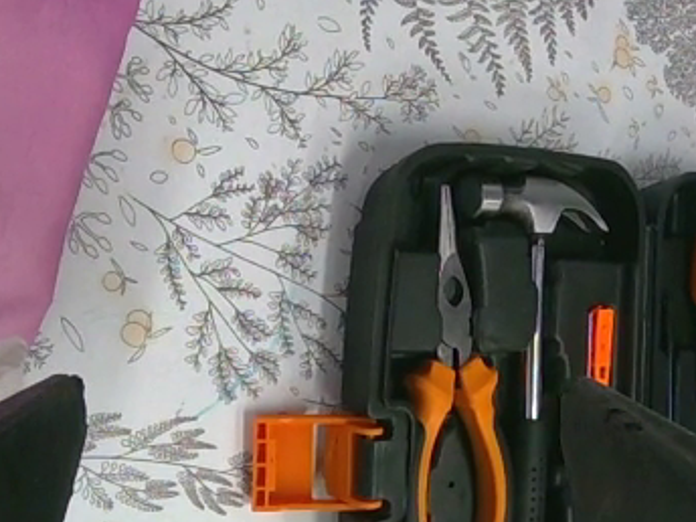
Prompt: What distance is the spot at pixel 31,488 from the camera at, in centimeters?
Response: 12.1 cm

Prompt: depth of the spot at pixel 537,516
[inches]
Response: 13.6 in

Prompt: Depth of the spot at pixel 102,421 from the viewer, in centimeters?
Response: 27.6 cm

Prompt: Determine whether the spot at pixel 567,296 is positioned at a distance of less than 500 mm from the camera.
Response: yes

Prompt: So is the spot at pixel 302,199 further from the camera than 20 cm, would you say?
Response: yes

